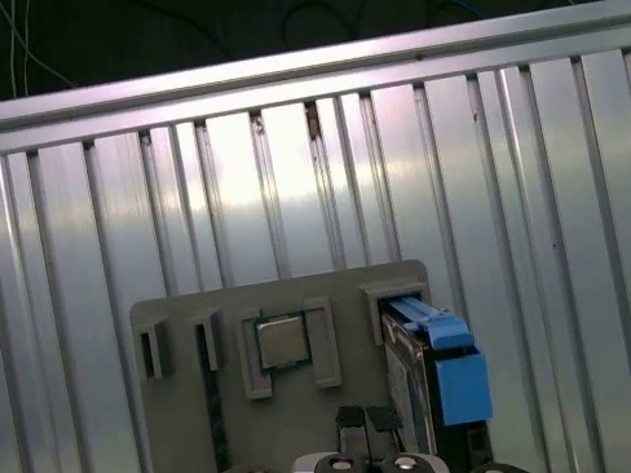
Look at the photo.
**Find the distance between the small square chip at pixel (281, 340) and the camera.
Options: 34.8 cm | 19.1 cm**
34.8 cm

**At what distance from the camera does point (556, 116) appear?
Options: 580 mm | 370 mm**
370 mm

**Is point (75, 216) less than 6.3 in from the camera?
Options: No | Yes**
No

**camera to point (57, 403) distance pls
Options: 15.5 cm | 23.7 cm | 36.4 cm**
36.4 cm

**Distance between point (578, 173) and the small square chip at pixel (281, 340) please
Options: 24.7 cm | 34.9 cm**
24.7 cm

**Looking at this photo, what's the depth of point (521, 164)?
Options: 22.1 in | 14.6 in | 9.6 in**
14.6 in

